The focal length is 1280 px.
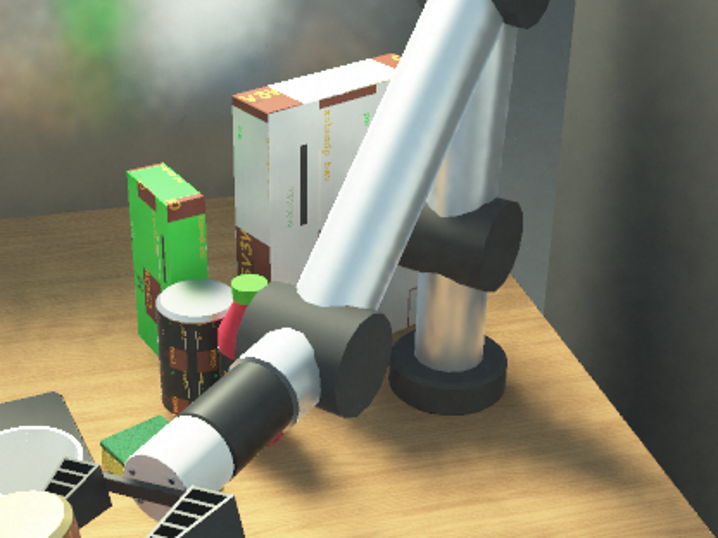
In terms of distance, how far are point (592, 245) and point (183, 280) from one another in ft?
2.087

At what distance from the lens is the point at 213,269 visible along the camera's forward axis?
4.566ft

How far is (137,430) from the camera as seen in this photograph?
1084 mm

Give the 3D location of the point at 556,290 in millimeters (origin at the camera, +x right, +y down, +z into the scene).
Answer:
(264, 29, 1736)

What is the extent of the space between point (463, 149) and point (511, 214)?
81 mm

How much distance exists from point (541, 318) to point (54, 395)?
0.496m

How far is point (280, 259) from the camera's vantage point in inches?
44.98

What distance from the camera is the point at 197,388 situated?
112.0 centimetres

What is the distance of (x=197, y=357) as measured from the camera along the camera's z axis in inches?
43.48

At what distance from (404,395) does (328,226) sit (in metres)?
0.254

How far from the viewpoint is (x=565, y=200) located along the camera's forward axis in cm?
167.6

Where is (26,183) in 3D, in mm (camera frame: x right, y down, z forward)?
(-390, -100, 1478)

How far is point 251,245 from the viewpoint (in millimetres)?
1154

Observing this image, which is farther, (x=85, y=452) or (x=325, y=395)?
(x=85, y=452)

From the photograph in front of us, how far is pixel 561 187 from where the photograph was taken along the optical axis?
5.516 ft

